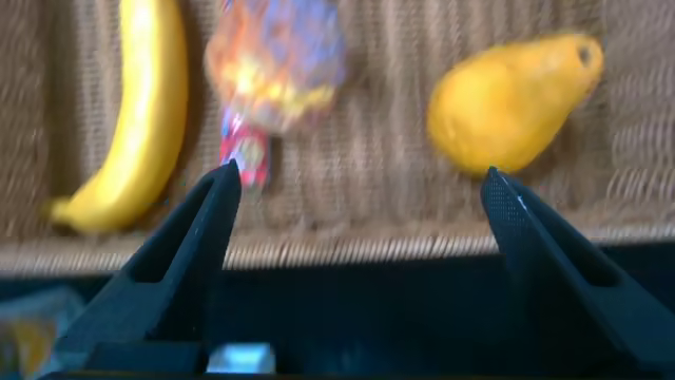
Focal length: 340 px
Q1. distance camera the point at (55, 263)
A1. approximately 17.7 centimeters

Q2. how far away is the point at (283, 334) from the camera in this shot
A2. approximately 23.5 centimeters

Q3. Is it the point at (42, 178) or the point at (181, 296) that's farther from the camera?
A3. the point at (42, 178)

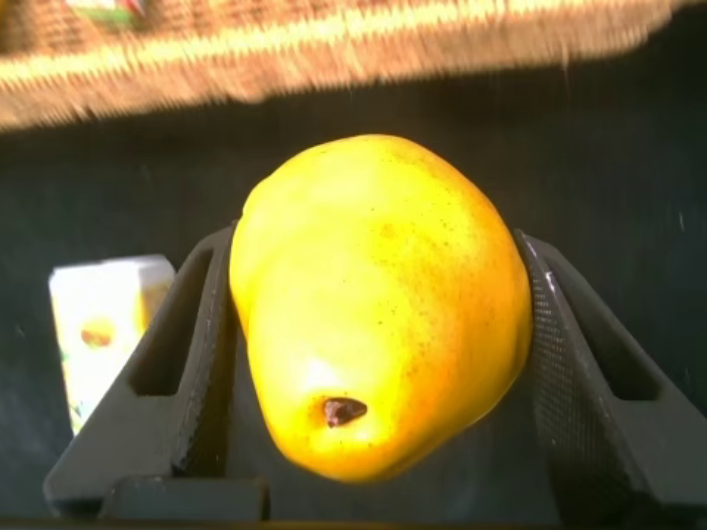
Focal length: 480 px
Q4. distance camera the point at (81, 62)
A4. approximately 16.1 centimeters

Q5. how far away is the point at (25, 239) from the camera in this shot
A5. approximately 23.8 centimeters

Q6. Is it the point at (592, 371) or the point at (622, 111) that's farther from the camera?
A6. the point at (622, 111)

